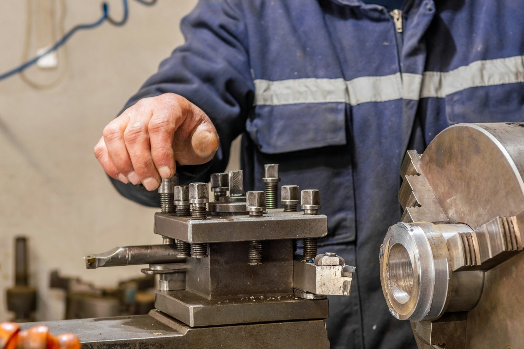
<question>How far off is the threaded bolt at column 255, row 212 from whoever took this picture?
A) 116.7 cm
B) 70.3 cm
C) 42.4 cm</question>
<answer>B</answer>
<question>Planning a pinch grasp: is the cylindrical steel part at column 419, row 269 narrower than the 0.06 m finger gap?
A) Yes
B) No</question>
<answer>B</answer>
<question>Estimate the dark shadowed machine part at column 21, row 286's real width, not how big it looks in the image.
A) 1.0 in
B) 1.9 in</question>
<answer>B</answer>
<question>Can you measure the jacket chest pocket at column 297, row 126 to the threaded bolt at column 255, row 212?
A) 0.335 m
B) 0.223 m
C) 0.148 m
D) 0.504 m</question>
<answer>A</answer>
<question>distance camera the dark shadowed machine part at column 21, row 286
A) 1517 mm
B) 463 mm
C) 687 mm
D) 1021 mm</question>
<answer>A</answer>
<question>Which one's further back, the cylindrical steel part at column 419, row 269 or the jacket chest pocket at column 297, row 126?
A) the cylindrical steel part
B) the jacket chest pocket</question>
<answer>B</answer>
